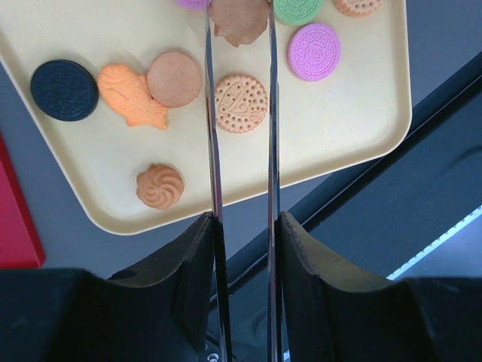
**Question:** If the green cookie at (295, 13) were shoved straight toward the brown cookie at (175, 79), which way would it slide in the camera's view, left or right?
**Answer:** Left.

**Question:** Suppose the green cookie at (295, 13) is pushed on its left side, camera view. Does it slide toward the brown cookie at (175, 79)?
**Answer:** No.

**Question:** Would the green cookie at (295, 13) have a bigger row number than the brown cookie at (175, 79) in an image array where row 0 is the top?
**Answer:** No.

